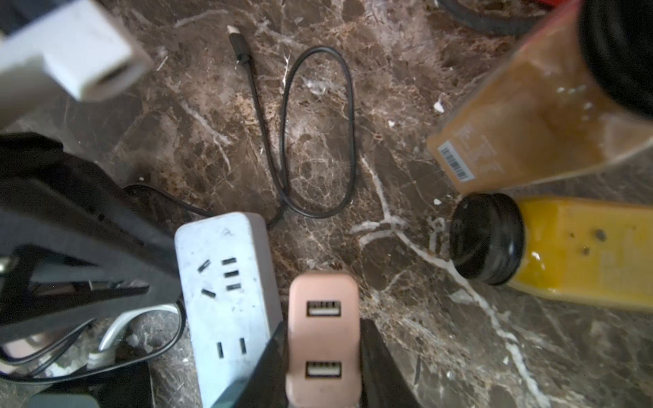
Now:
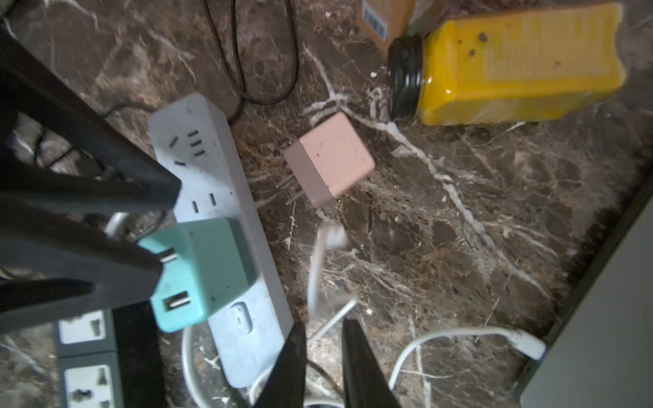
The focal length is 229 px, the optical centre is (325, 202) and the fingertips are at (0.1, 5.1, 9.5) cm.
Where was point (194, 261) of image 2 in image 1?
out of view
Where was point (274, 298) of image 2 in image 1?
out of view
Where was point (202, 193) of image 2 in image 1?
[231, 335]
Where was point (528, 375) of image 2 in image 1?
out of view
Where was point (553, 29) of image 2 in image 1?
out of view
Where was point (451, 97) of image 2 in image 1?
[555, 294]
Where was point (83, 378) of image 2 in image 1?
out of view
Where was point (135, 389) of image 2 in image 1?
out of view
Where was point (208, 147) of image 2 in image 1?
[246, 281]
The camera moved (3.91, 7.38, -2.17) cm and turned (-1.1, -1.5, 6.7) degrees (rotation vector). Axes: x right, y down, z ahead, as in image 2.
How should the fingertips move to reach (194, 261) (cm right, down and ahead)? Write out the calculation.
Same point in image 1: out of view, so can't triangulate
Depth ≈ 9.6 cm
Right of the camera ≈ -5.5 cm
Down from the camera ≈ 2.3 cm
From the fingertips = (right, down, depth) - fingertips = (-5.5, 2.3, 9.6) - (0.1, 5.1, 9.5) = (-5.6, -2.8, 0.1) cm
Between the fingers? no
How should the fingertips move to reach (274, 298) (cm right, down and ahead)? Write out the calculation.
Same point in image 1: out of view, so can't triangulate
Depth ≈ 14.6 cm
Right of the camera ≈ -3.2 cm
Down from the camera ≈ 5.7 cm
From the fingertips = (right, down, depth) - fingertips = (-3.2, 5.7, 14.6) - (0.1, 5.1, 9.5) = (-3.3, 0.6, 5.1) cm
Between the fingers? no
